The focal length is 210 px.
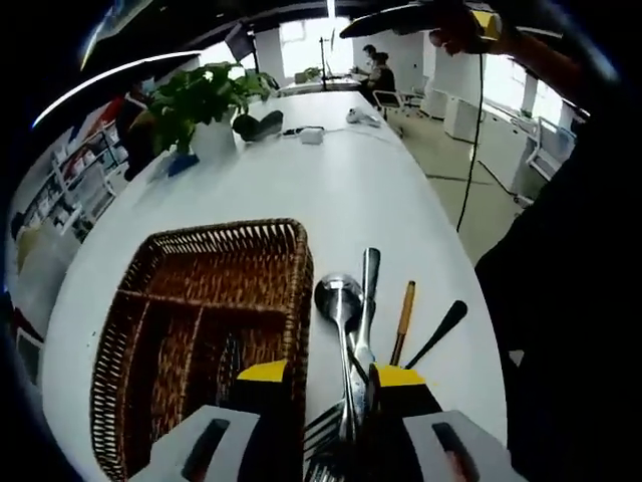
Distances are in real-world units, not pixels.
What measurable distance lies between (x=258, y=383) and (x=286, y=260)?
168mm

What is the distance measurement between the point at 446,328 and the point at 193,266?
313 millimetres

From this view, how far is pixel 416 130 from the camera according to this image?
2.579 m

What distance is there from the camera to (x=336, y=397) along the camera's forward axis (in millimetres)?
150

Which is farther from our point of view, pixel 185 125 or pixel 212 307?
pixel 185 125

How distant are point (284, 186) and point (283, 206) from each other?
0.061 m

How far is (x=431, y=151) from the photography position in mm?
2063

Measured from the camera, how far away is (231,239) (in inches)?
9.11

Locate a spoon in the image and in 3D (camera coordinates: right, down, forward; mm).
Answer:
(337,297), at (4, 33, 192)

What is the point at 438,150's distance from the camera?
82.55 inches

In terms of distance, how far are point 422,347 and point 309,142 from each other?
0.498m

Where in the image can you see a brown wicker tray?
(290,263)

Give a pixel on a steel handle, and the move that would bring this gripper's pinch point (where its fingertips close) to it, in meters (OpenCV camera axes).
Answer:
(371,273), offset (0.043, -0.038, 0.100)

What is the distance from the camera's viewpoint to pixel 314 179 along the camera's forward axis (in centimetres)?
35.5

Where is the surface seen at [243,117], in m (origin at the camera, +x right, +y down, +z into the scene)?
(-0.280, -0.446, 0.503)

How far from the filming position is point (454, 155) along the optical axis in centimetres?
203.1

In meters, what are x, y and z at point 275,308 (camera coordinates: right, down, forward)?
(-0.044, 0.036, 0.154)

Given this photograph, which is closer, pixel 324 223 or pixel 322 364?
pixel 322 364

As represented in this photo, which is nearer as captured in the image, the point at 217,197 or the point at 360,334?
the point at 360,334

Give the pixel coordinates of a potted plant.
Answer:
[202,95]

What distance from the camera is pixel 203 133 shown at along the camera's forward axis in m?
0.428
